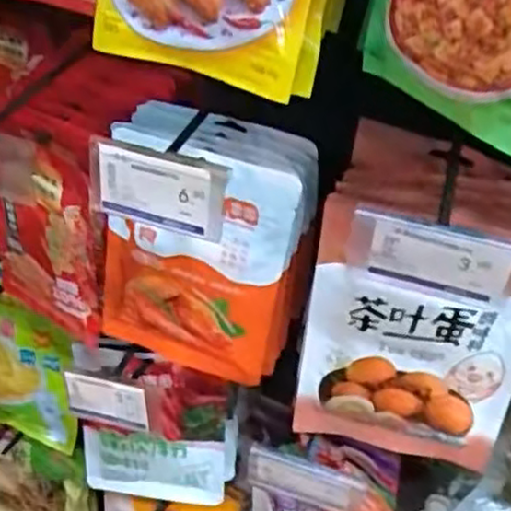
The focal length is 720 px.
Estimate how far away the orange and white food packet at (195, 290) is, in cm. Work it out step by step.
Edges: (103, 297), (300, 297)
True span ≈ 13.4 cm
Span in pixels = 300 - 103 = 197 px
Distance from the camera = focal length · true span / span in pixels = 720 · 13.4 / 197 = 49.0 cm
